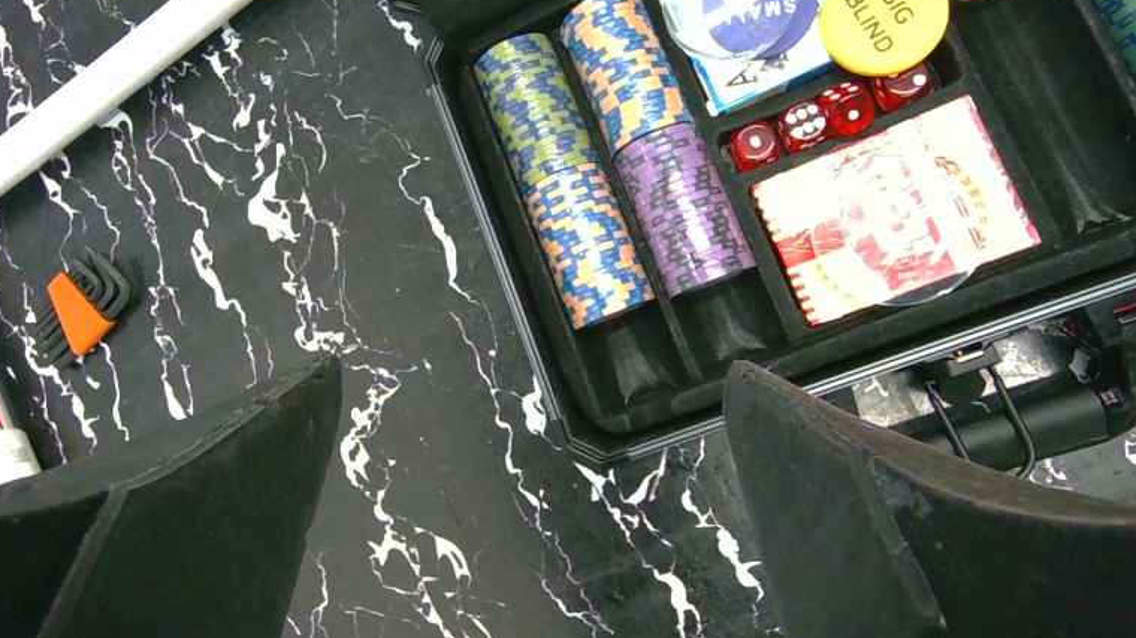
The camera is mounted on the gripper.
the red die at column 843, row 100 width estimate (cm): 2.0
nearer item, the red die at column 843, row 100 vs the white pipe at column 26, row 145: red die
